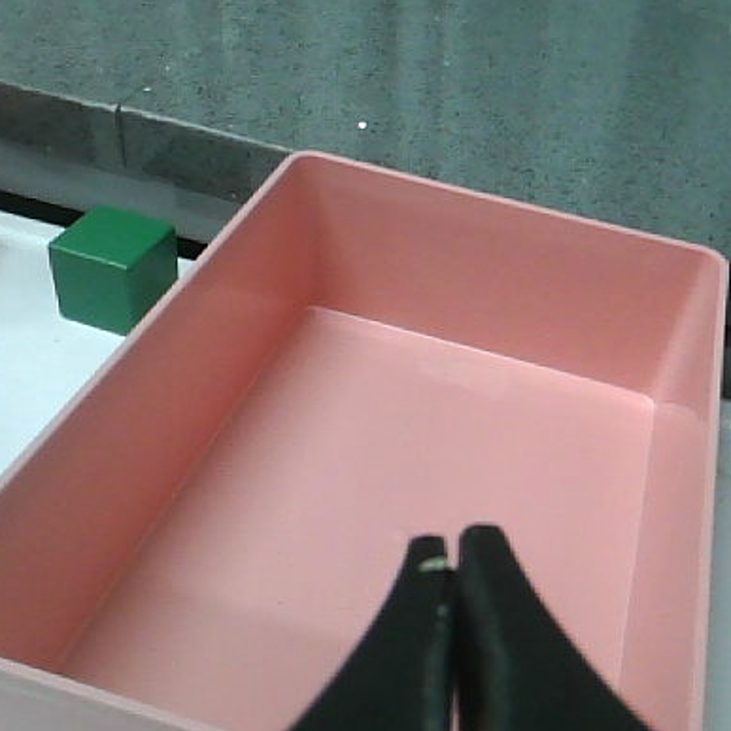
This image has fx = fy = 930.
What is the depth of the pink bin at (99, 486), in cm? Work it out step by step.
Actual size ~ 25.4 cm
Edges: (2, 476), (713, 514)
Apparent size = sqrt((713 - 2)**2 + (514 - 476)**2) = 712 px
Distance from the camera = focal length * actual size / apparent size = 930 * 25.4 / 712 = 33.2 cm
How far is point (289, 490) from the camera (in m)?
0.448
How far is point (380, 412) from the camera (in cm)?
49.8
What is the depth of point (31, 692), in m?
0.268
